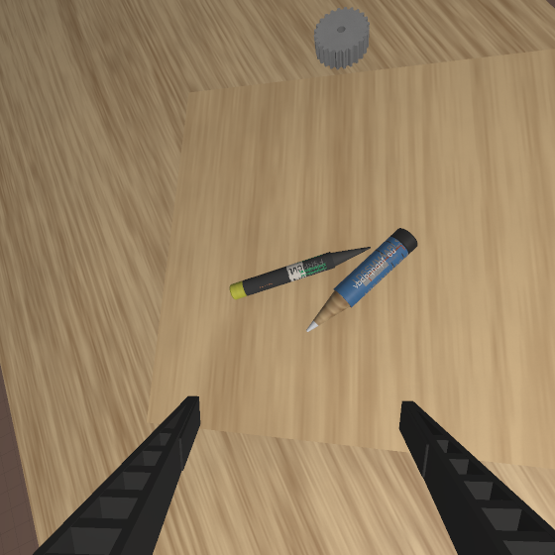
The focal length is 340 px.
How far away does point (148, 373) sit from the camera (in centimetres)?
27.1

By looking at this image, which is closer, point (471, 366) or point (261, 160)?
point (471, 366)

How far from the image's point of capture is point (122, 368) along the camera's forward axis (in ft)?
0.907

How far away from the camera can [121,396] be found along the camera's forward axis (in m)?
0.271

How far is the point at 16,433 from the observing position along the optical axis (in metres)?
0.284

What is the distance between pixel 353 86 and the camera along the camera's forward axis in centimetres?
28.7

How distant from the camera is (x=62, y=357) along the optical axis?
0.290 meters

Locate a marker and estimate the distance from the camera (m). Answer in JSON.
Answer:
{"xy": [292, 273], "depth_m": 0.250}

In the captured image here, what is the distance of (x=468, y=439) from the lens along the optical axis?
0.214 meters

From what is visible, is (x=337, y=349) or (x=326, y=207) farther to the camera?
(x=326, y=207)

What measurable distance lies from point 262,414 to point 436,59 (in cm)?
31.3

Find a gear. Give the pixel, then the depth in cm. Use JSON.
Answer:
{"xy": [342, 38], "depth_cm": 28.0}

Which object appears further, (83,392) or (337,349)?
(83,392)

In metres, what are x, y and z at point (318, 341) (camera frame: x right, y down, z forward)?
(0.030, 0.047, 0.247)

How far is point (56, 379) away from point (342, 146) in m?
0.309

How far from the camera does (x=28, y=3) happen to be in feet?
1.334

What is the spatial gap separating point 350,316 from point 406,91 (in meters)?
0.190

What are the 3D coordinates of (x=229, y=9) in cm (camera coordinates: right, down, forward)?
(-4.8, -26.7, 33.7)

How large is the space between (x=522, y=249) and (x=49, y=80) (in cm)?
48.1
